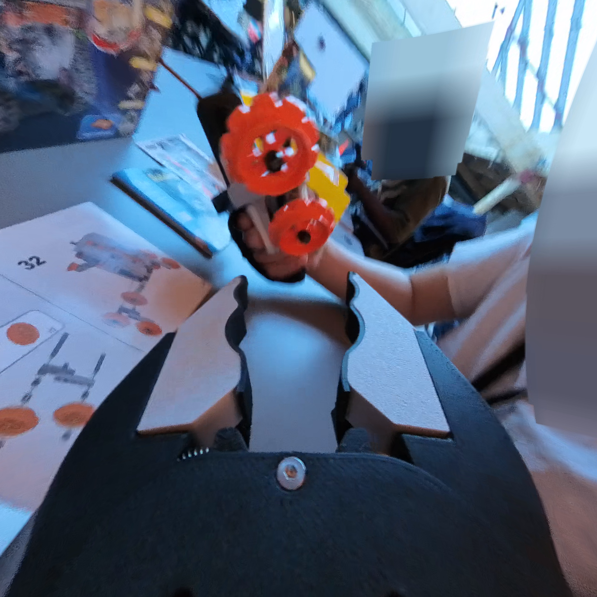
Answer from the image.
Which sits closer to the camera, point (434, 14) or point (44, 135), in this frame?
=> Point (44, 135).
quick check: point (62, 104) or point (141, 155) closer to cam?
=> Point (62, 104).
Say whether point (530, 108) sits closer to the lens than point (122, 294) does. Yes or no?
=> No.
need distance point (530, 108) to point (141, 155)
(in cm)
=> Roughly 725.4 centimeters.
